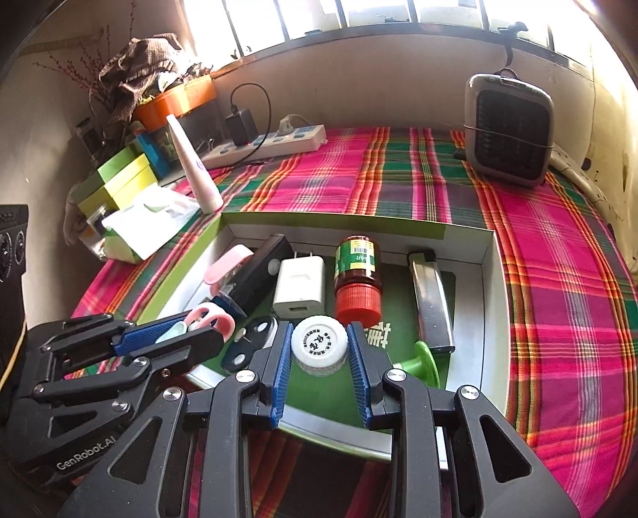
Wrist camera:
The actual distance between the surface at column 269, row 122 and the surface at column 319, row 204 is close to 0.400 metres.
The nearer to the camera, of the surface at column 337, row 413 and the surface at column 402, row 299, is the surface at column 337, row 413.
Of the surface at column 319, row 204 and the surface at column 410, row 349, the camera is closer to the surface at column 410, row 349.
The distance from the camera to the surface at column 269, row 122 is 0.516 metres.
